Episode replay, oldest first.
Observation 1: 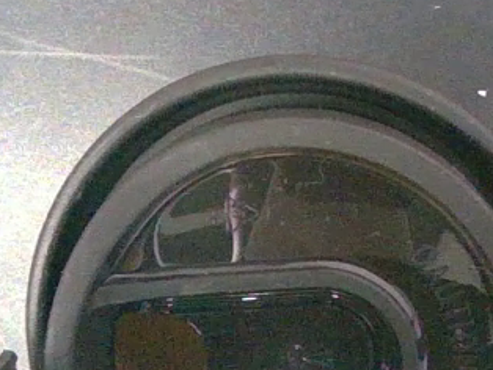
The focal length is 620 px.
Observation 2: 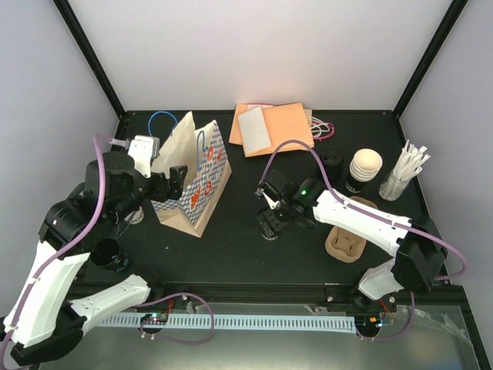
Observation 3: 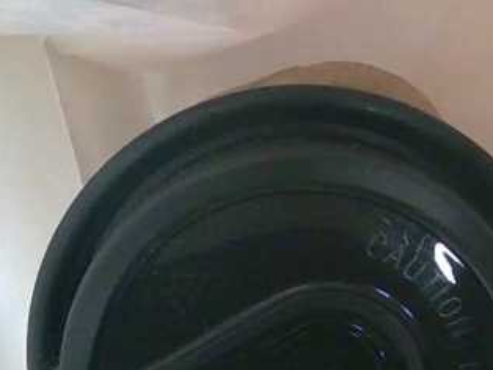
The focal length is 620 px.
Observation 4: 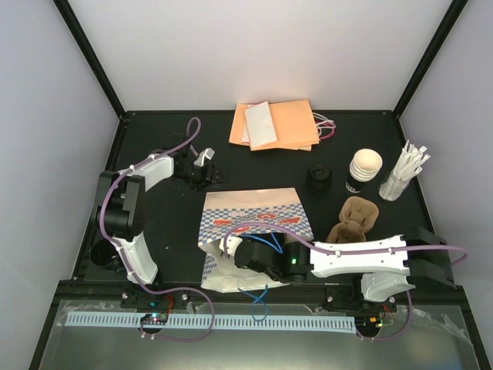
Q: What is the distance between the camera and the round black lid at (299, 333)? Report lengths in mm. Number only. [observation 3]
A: 93
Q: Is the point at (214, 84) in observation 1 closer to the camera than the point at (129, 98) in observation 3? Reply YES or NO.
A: YES.
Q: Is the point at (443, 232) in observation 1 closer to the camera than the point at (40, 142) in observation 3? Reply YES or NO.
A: YES.
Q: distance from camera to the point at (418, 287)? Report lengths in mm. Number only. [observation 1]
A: 85
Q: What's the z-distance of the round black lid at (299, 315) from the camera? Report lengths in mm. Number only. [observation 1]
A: 89
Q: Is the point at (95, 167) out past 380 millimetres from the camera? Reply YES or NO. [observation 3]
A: NO.
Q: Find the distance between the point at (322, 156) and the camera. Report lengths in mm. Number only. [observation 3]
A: 86
